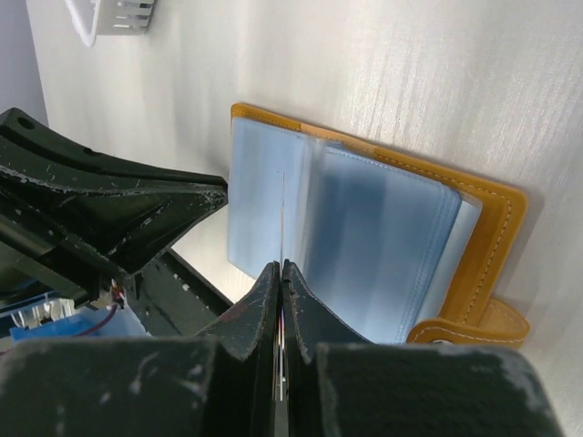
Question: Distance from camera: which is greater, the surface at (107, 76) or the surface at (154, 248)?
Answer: surface at (107, 76)

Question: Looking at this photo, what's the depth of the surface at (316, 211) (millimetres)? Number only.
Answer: 168

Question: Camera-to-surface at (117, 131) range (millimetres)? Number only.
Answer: 359

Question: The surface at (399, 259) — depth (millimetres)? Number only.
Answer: 141

